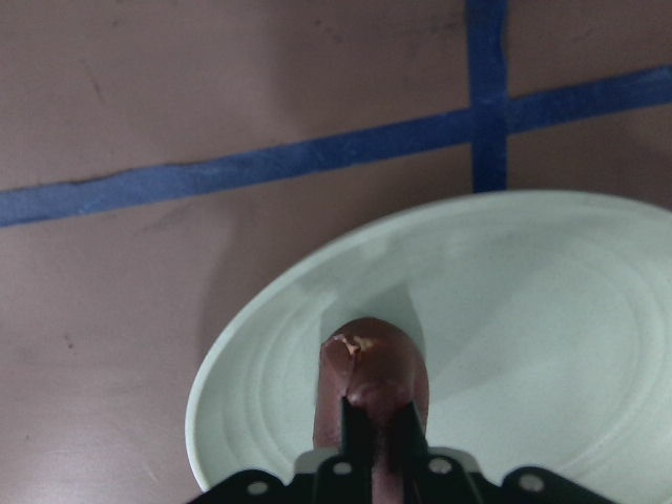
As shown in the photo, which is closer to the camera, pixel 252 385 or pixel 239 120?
pixel 239 120

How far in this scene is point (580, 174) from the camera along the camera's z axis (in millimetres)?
143

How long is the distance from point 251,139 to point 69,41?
0.05 meters

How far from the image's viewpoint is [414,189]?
14.3cm

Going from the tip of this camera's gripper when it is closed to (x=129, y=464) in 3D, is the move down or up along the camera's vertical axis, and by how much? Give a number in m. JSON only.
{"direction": "down", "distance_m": 0.032}

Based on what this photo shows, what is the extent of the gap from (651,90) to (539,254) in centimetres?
5.4

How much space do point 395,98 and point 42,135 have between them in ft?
0.31

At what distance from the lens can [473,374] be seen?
7.12 inches

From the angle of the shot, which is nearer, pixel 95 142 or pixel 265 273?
pixel 95 142

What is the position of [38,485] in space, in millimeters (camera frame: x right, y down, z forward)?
(-132, 102, 210)

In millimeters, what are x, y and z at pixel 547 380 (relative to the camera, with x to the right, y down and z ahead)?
(79, 49, 185)

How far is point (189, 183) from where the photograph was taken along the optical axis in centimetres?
13.8

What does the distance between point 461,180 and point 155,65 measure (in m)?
0.09

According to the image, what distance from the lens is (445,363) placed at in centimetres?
17.7

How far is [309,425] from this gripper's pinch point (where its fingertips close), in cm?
3.8

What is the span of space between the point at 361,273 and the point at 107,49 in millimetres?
89

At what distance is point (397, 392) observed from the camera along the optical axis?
0.14 metres

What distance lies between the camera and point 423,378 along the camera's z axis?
162mm

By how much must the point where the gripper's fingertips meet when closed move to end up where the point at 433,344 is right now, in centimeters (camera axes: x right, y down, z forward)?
(2.1, -2.5, 1.1)

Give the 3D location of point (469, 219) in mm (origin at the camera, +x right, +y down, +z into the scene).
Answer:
(37, -9, 138)

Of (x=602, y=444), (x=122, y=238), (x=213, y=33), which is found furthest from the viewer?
(x=602, y=444)

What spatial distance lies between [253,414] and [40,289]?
83 millimetres

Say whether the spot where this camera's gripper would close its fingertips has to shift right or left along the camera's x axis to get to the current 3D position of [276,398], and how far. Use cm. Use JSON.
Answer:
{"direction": "left", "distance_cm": 3.5}

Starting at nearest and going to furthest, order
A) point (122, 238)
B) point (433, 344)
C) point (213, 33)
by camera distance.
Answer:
1. point (213, 33)
2. point (122, 238)
3. point (433, 344)

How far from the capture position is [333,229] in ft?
0.49

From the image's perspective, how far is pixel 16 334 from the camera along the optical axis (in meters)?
0.17

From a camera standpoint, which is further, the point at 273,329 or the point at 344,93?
the point at 273,329
